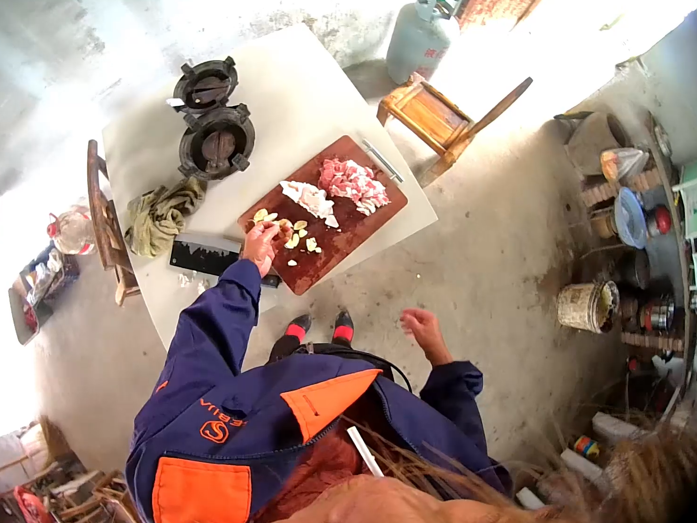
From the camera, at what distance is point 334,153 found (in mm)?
690

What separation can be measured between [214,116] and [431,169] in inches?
37.74

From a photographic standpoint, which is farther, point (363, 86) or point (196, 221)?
point (363, 86)

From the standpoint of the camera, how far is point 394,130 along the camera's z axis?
1.491 meters

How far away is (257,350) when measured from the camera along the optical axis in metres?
1.250

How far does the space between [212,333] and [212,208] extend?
15.30 inches

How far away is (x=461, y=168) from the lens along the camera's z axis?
1.448 metres

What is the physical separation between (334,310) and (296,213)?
30.35 inches

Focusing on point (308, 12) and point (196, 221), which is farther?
point (308, 12)

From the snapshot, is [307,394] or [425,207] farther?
[425,207]

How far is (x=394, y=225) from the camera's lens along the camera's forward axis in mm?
700

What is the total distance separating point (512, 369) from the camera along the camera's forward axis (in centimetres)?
145.2

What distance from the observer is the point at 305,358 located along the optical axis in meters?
0.299

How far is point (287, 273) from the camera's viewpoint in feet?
2.146

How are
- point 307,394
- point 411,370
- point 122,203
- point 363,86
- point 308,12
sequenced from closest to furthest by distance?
point 307,394 < point 122,203 < point 308,12 < point 411,370 < point 363,86

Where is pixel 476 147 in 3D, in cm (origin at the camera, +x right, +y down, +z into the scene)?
(75.2, -64.0, 145.6)

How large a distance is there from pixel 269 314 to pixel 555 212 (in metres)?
1.866

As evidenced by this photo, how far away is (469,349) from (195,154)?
1532mm

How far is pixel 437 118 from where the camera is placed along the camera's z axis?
1126 mm

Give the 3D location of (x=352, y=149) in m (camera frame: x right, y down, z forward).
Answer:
(0.014, -0.284, 0.700)

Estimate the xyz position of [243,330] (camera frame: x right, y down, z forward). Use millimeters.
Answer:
(-172, 115, 446)

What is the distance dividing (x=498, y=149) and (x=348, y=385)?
1.685 metres

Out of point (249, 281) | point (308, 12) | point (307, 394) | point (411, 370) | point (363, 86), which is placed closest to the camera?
point (307, 394)
